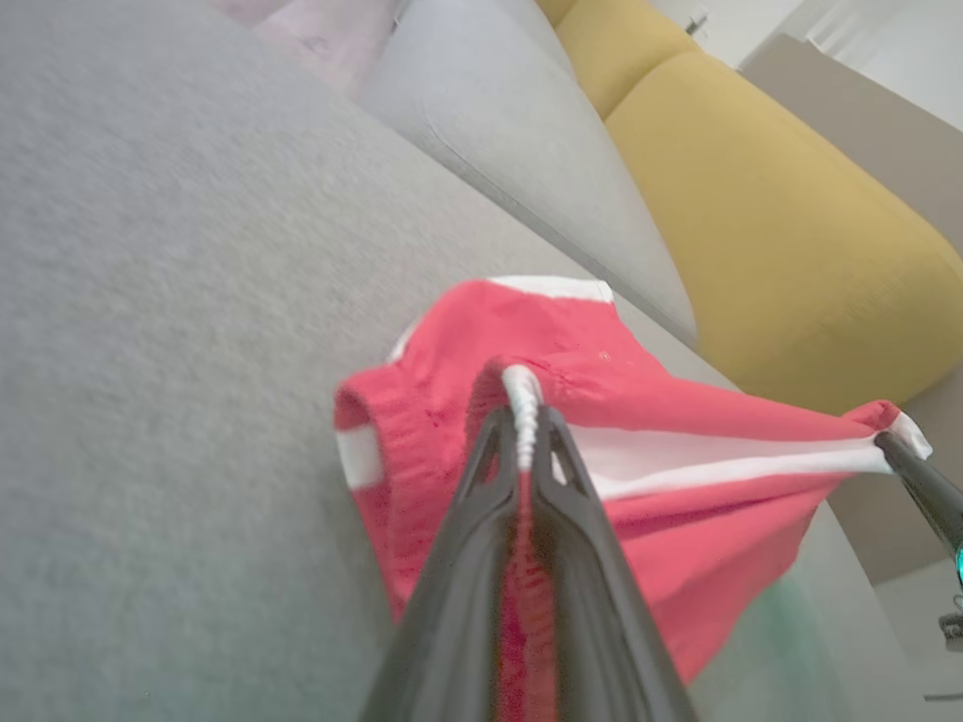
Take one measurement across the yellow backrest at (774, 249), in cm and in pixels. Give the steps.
Physical size ≈ 41.4 cm
Opposite edges: (700, 341), (848, 159)
Size in pixels = sqrt((848 - 700)^2 + (341 - 159)^2) = 235 px
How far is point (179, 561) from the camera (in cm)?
12.0
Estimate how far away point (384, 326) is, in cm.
20.7
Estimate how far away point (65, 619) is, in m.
0.101
